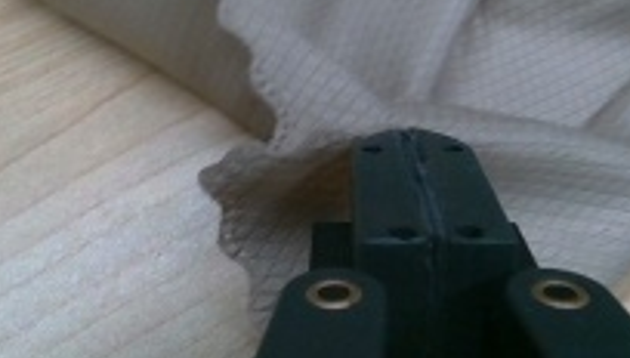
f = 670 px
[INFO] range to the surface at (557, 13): 16.4 centimetres
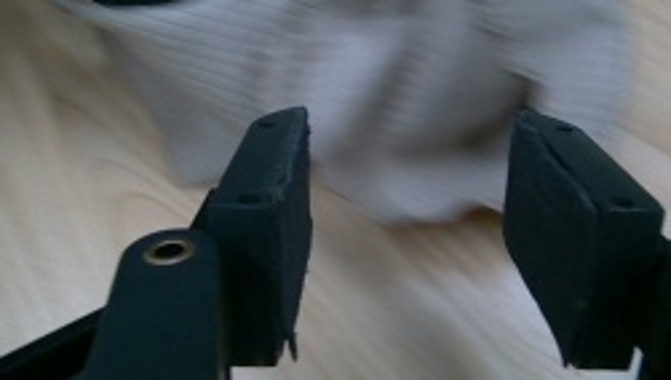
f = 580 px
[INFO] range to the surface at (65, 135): 17.7 centimetres
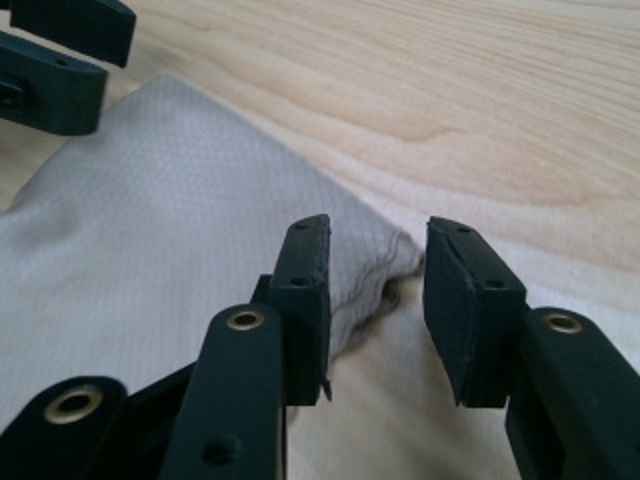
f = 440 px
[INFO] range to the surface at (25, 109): 13.3 centimetres
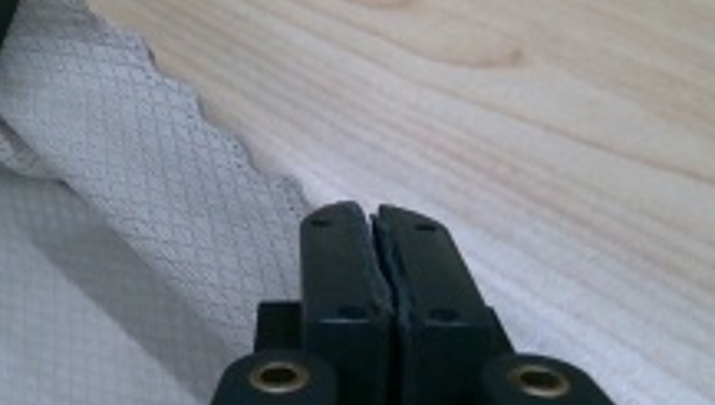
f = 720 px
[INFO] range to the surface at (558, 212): 15.4 centimetres
